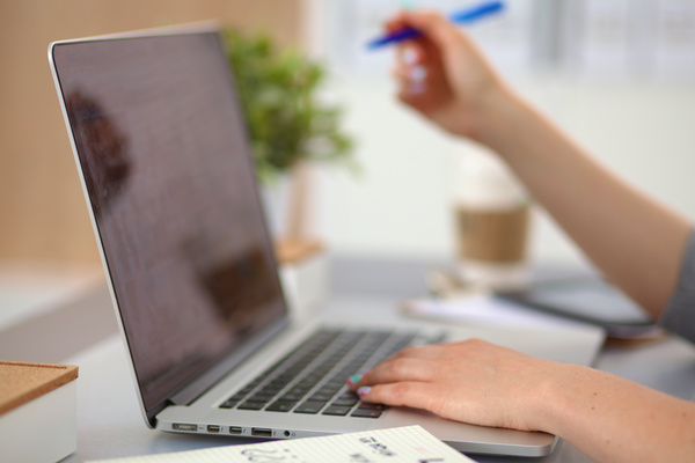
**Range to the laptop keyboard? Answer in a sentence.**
From the look of it, the laptop keyboard is 83.7 centimeters from the camera.

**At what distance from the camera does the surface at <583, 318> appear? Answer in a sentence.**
The surface at <583, 318> appears at a camera distance of 100.8 centimeters.

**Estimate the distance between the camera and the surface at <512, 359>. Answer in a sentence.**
From the viewpoint of this photo, the surface at <512, 359> is 78.3 centimeters away.

